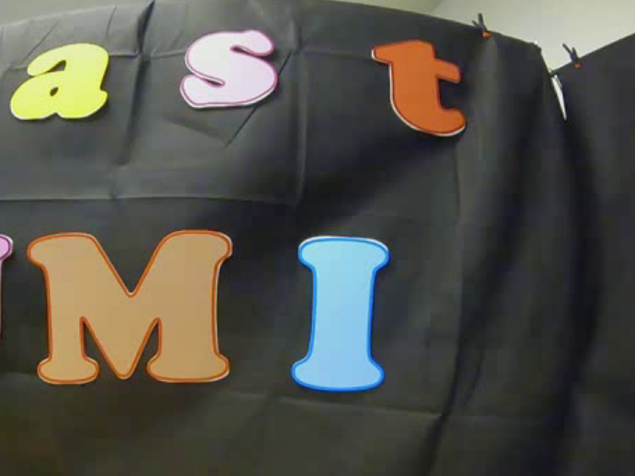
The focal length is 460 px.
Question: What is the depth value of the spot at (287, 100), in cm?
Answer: 85 centimeters

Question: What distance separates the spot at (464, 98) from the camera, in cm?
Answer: 93 centimeters

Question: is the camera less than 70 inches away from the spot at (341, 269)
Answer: yes

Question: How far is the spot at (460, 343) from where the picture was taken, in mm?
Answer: 740 millimeters

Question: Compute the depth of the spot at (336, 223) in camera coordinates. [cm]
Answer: 78 centimeters

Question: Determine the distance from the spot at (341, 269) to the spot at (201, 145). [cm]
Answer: 35 centimeters

